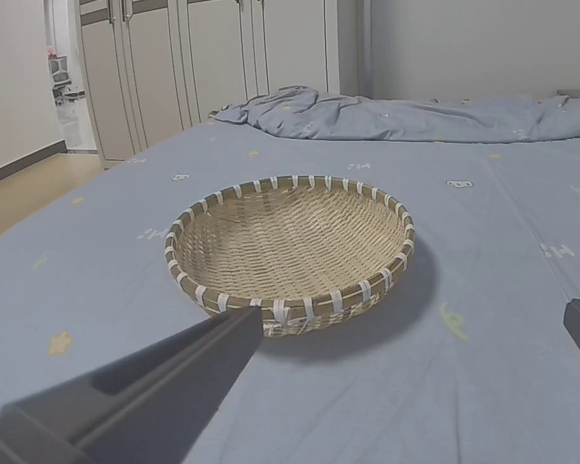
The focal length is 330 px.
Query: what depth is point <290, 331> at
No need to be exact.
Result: 31 cm
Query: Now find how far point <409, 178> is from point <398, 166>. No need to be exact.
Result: 7 cm
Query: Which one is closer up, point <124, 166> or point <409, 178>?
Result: Point <409, 178>
